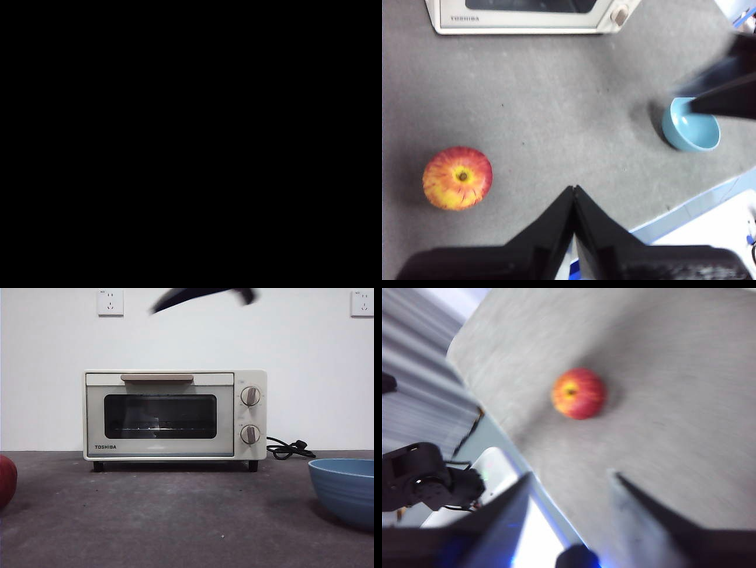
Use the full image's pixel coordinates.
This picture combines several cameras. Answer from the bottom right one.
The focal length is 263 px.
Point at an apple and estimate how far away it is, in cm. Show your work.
Location: (579, 393)
Endpoints: (560, 376), (598, 414)
Span in the image = sqrt((598 - 560)^2 + (414 - 376)^2) = 54 px
True span: about 7.6 cm
Depth = focal length * true span / span in the image = 263 * 7.6 / 54 = 37.0 cm
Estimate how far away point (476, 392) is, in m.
0.559
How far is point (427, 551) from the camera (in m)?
0.052
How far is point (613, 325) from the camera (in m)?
0.435
